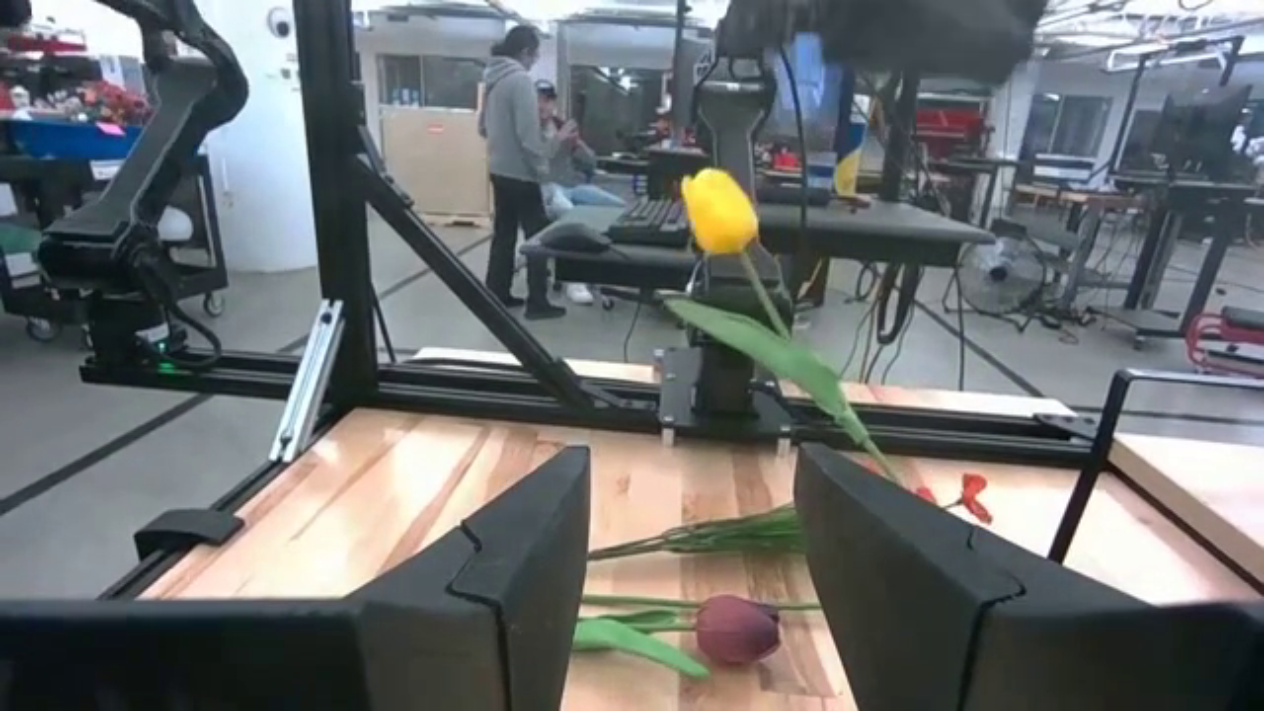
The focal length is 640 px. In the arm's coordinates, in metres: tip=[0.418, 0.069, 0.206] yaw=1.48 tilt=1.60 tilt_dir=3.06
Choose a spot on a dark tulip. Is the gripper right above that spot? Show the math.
Dark tulip: at (735, 625)
Going straight down, the gripper lands: below the picture
Error right in the picture ≈ 0.064 m
Error up in the picture ≈ 0.183 m
Picture right, in the arm's axes = (cos(yaw), sin(yaw)) = (cos(1.48), sin(1.48)) = (0.091, 0.996)
Picture up, in the arm's axes = (-sin(yaw), cos(yaw)) = (-0.996, 0.091)
Move = error right * picture right + error up * picture up = 0.064 * (0.091, 0.996) + 0.183 * (-0.996, 0.091) = (-0.176, 0.080) m
New position = tip + move = (0.418, 0.069) + (-0.176, 0.080) = (0.242, 0.149) m
Length of the move = sqrt((-0.176)^2 + 0.080^2) = 0.193 m
Lined up (within 0.02 m)? 0.193 >= 0.02, so no
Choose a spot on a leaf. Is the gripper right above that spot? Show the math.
Leaf: at (603, 634)
Going straight down, the gripper lands: below the picture
Error right in the picture ≈ -0.008 m
Error up in the picture ≈ 0.182 m
Picture right, in the arm's axes = (cos(yaw), sin(yaw)) = (cos(1.48), sin(1.48)) = (0.091, 0.996)
Picture up, in the arm's axes = (-sin(yaw), cos(yaw)) = (-0.996, 0.091)
Move = error right * picture right + error up * picture up = -0.008 * (0.091, 0.996) + 0.182 * (-0.996, 0.091) = (-0.182, 0.009) m
New position = tip + move = (0.418, 0.069) + (-0.182, 0.009) = (0.236, 0.078) m
Length of the move = sqrt((-0.182)^2 + 0.009^2) = 0.182 m
Lined up (within 0.02 m)? 0.182 >= 0.02, so no
